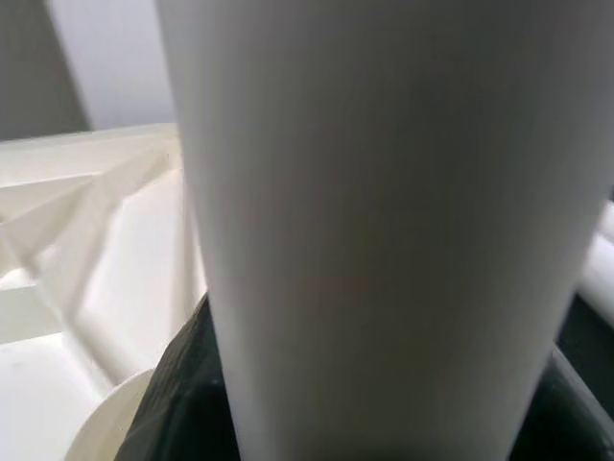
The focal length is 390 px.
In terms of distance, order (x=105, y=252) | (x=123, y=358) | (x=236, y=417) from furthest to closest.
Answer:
1. (x=105, y=252)
2. (x=123, y=358)
3. (x=236, y=417)

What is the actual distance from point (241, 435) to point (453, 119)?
5.8cm

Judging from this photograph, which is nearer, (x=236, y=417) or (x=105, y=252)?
(x=236, y=417)

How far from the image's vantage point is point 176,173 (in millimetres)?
470

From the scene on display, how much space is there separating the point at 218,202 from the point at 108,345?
0.192 meters

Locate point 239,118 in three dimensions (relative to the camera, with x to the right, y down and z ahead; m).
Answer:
(-0.008, -0.013, 0.047)

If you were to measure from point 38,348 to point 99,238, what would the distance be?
5.63 inches

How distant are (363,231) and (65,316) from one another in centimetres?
25.4

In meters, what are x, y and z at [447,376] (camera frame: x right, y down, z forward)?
(0.020, 0.022, 0.056)

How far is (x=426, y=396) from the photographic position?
0.186 feet

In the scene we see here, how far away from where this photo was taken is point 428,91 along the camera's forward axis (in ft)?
0.131

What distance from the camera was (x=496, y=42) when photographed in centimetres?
3.9

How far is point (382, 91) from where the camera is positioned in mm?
40

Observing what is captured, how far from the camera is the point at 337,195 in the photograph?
4.5cm

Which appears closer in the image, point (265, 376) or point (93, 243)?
point (265, 376)

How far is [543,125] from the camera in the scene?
0.044 m

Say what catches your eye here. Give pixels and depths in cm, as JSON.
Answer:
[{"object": "leg", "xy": [384, 211], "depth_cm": 4.5}]

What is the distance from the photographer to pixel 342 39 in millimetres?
38
